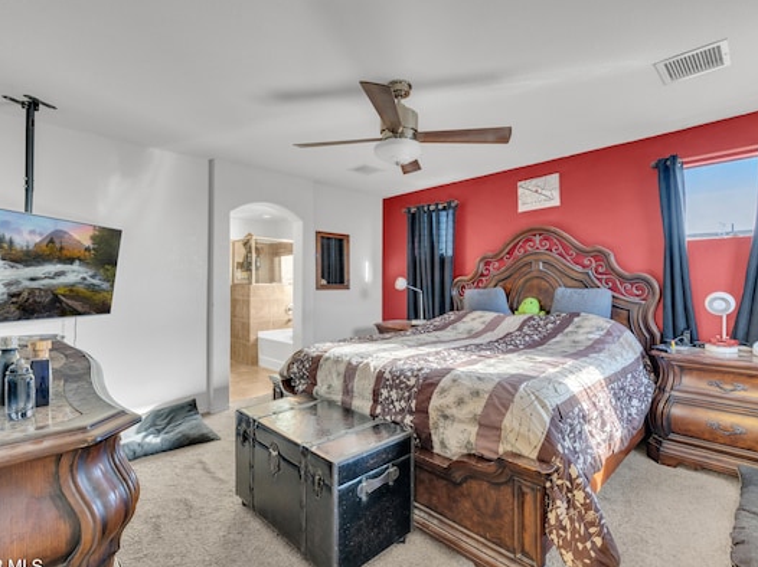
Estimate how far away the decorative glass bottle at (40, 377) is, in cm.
99.2
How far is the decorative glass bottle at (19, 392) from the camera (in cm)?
90.5
